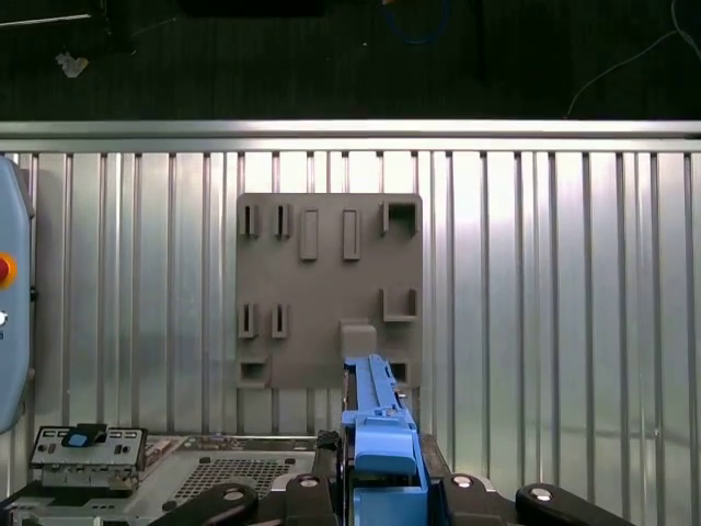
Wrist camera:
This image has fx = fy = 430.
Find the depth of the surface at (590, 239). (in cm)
49.7 centimeters.
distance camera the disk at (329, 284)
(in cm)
48.0 centimeters.
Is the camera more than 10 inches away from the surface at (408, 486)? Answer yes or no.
No.
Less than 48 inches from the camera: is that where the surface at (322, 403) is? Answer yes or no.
Yes.
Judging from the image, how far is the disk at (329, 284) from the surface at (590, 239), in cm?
30.6 centimeters.
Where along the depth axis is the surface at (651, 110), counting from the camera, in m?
1.335 meters.
